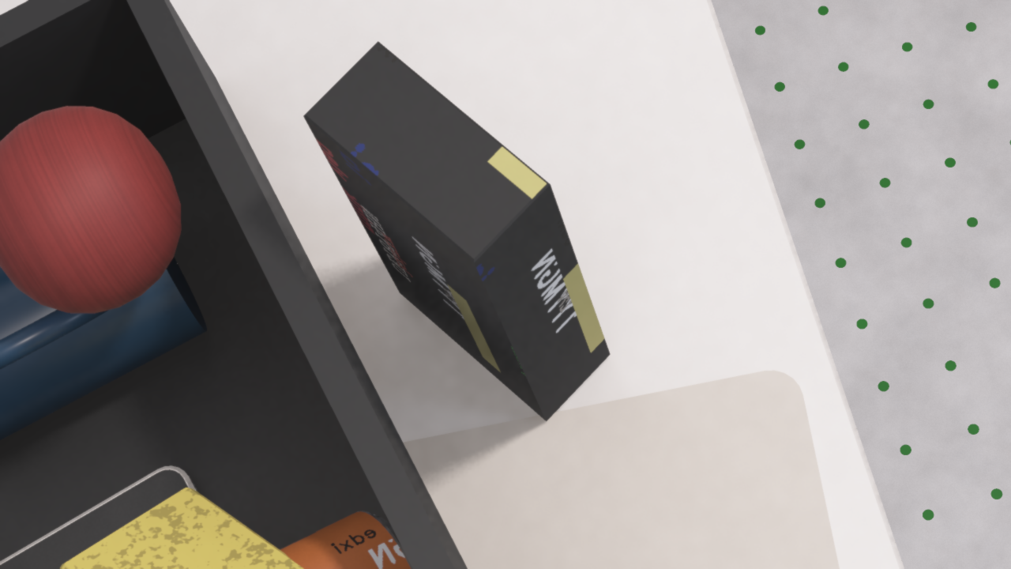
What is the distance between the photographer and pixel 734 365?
103.0 cm

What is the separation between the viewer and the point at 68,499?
1049mm

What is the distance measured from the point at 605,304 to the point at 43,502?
0.241 meters

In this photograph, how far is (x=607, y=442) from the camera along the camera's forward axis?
1.025m

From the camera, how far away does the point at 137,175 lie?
3.080ft

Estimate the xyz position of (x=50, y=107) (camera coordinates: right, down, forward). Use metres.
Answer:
(-0.183, -0.071, 1.045)

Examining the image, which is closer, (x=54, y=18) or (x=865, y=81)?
(x=54, y=18)

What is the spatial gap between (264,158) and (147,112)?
2.08 inches

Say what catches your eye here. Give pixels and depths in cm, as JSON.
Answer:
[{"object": "box", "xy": [462, 228], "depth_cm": 87.4}]

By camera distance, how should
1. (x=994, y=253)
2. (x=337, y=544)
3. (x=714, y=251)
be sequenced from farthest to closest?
(x=994, y=253), (x=714, y=251), (x=337, y=544)

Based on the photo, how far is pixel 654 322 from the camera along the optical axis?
3.416 ft

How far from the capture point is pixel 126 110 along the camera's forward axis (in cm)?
107.4

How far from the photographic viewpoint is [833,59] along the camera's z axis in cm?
183.3

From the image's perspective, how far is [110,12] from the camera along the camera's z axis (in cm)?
100.7

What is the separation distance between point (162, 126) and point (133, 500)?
0.166m

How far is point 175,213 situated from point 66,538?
0.518 feet

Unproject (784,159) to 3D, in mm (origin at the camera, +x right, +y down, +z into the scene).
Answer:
(195, -87, 1812)

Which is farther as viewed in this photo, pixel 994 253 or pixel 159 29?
pixel 994 253
